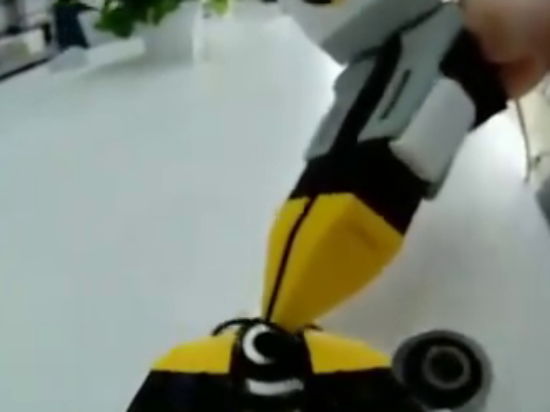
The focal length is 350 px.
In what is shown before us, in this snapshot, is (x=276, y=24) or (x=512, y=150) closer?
(x=512, y=150)

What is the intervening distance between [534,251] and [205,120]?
1.097 feet

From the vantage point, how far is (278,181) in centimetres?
26.2

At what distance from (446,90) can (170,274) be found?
157 mm

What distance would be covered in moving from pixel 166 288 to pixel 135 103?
0.351m

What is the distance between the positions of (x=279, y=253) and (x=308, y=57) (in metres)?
0.607

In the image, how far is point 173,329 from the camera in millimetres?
153

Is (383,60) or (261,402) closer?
(261,402)

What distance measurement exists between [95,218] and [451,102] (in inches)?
8.89

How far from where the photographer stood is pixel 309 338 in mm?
109

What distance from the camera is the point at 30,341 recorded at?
0.138 metres

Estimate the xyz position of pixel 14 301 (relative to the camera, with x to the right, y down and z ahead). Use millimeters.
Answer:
(-147, 59, 157)

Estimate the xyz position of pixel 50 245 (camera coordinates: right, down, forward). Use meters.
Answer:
(-0.148, 0.029, 0.200)

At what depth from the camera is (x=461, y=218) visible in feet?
0.705

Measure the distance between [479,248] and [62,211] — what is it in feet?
0.941

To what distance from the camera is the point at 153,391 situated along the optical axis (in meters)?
0.077

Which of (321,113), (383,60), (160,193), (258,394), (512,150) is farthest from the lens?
(321,113)

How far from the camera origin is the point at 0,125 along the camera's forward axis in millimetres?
421

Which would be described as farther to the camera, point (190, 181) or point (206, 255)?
point (190, 181)

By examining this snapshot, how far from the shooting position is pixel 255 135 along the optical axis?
1.094ft

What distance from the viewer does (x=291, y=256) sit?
0.388 feet

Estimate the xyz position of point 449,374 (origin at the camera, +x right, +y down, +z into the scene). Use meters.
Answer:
(0.063, 0.063, 0.108)

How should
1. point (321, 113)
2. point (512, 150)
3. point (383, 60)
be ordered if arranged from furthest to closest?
point (321, 113)
point (512, 150)
point (383, 60)
